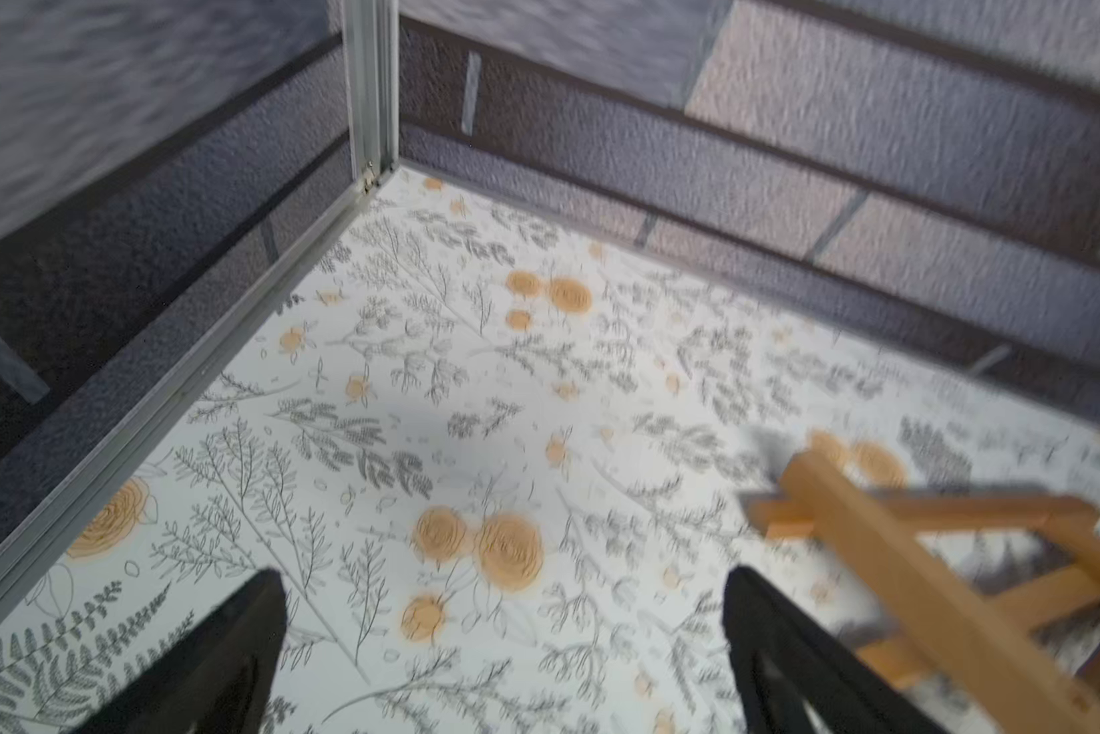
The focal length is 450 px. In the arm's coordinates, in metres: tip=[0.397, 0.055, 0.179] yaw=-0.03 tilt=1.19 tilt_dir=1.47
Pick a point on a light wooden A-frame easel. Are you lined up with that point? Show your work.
Light wooden A-frame easel: at (962, 635)
Going straight down, the gripper lands at: (439, 674)
Error right in the picture ~ 0.250 m
Error up in the picture ~ 0.012 m
Picture right, in the arm's axes = (cos(yaw), sin(yaw)) = (cos(-0.03), sin(-0.03)) = (1.000, -0.030)
Picture up, in the arm's axes = (-sin(yaw), cos(yaw)) = (0.030, 1.000)
Move = error right * picture right + error up * picture up = 0.250 * (1.000, -0.030) + 0.012 * (0.030, 1.000) = (0.250, 0.005) m
New position = tip + move = (0.397, 0.055) + (0.250, 0.005) = (0.647, 0.060) m
Distance to move = sqrt(0.250**2 + 0.005**2) = 0.250 m
Lined up (within 0.02 m)? 0.250 >= 0.02, so no
